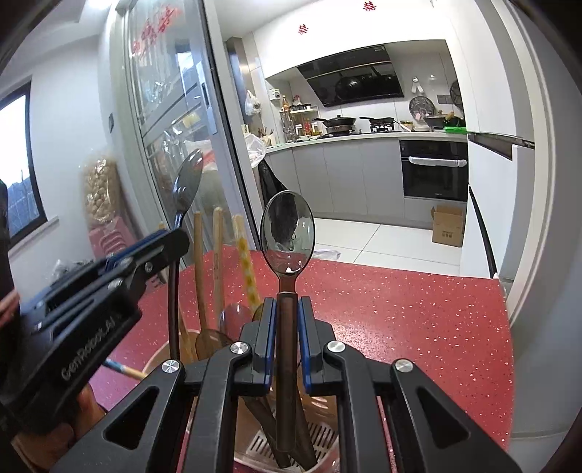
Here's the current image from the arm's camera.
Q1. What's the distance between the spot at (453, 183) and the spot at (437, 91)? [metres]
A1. around 0.931 metres

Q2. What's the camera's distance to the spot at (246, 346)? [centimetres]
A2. around 7.9 centimetres

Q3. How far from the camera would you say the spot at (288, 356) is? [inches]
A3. around 4.0 inches

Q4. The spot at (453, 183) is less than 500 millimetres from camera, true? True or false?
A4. false

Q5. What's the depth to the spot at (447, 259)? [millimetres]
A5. around 1216 millimetres

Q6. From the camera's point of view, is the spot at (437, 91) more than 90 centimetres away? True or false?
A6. true

